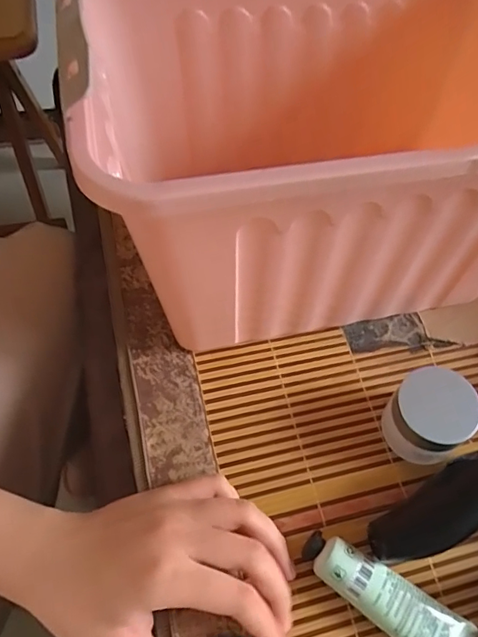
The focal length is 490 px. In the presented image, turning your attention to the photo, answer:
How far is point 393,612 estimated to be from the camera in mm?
253

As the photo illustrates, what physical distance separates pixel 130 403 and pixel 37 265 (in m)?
0.176

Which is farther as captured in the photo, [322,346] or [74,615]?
[322,346]

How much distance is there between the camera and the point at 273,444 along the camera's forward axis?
1.069 feet

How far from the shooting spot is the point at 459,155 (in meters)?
0.219

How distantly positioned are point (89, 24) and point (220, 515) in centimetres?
30.6

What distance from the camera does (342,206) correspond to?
0.249 metres

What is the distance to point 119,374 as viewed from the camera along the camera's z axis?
0.352 m

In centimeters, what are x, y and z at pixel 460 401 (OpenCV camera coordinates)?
(14.0, 5.4, 29.3)

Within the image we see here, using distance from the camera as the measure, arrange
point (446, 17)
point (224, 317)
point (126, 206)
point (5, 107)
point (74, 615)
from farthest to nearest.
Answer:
point (5, 107), point (446, 17), point (224, 317), point (74, 615), point (126, 206)

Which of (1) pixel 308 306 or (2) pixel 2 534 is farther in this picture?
(1) pixel 308 306

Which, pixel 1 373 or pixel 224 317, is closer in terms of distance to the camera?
pixel 224 317

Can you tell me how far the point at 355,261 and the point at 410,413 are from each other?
0.331 feet

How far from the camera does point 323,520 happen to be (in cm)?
29.6

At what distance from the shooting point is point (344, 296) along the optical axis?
0.344 meters

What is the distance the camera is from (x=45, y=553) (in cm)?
25.6

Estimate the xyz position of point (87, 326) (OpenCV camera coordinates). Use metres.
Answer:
(-0.117, 0.009, 0.401)

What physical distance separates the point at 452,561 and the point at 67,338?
33.1 cm

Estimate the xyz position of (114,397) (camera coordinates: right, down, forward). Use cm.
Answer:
(-8.7, 5.9, 35.7)

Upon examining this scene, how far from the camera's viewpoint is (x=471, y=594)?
0.271 m

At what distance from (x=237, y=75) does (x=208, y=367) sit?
0.227 meters

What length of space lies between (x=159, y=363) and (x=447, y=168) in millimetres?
228

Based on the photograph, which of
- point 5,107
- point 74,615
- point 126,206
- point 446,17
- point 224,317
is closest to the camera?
point 126,206
